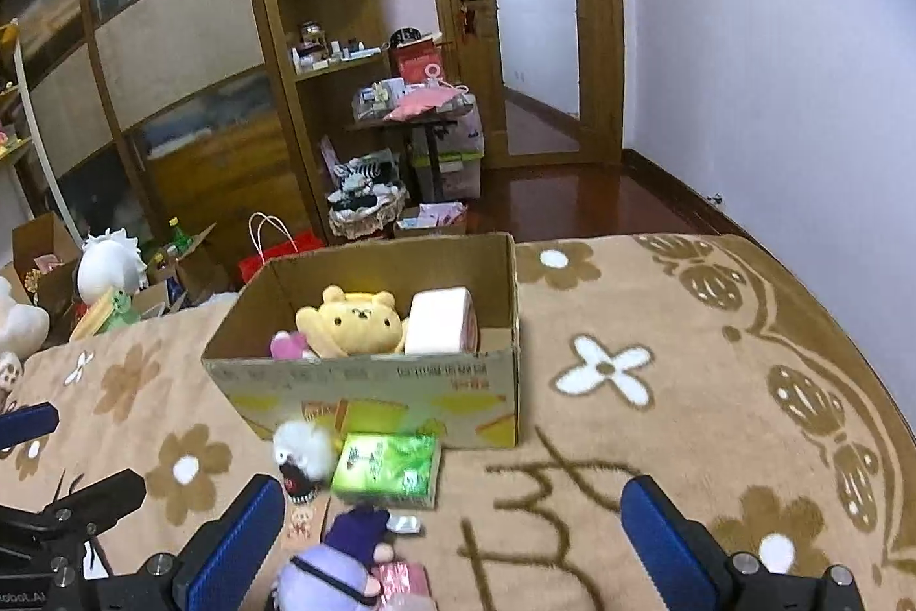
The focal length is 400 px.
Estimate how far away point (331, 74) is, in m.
1.140
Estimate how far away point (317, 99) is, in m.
1.173
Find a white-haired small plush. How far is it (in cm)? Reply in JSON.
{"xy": [305, 452], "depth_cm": 29.1}
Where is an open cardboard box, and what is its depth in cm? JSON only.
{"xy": [389, 387], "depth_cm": 26.2}
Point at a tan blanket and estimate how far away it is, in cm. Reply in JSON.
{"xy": [681, 335], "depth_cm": 35.5}
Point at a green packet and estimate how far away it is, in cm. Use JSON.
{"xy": [386, 468], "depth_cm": 27.7}
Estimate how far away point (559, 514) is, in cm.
26.4
